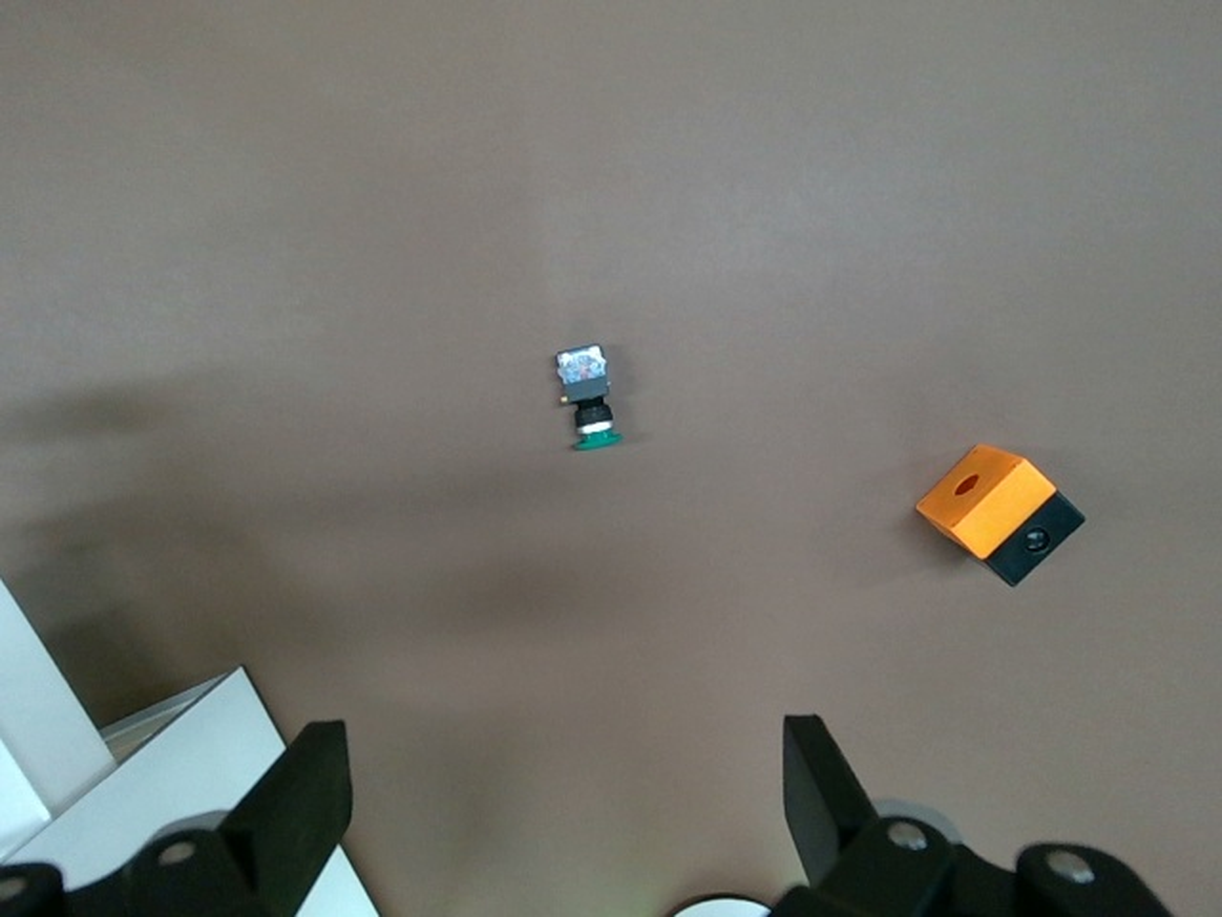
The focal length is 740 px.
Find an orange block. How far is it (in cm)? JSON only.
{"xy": [995, 488], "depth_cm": 51.6}
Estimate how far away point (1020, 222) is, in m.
0.56
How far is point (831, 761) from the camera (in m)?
0.13
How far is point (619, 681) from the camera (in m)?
0.63
